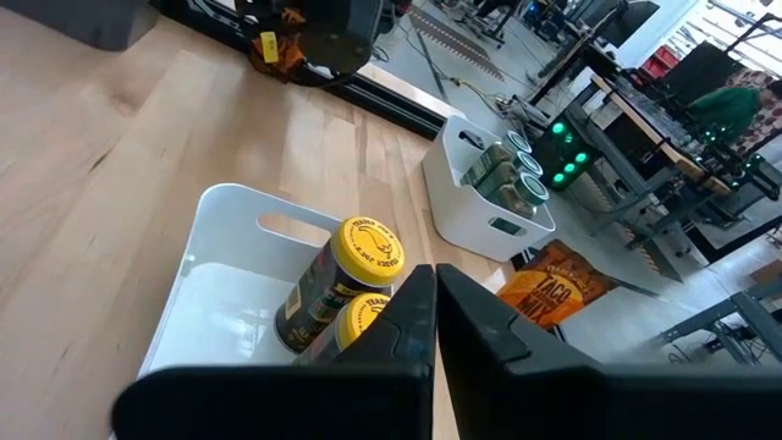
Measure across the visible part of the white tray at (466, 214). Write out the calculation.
True size ≈ 19.7 cm
Edge pixels: (436, 138), (515, 253)
Size in pixels = √((515 − 436)² + (253 − 138)²) = 140 px
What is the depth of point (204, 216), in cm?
26.2
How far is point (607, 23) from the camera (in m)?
3.412
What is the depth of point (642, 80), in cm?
348.8
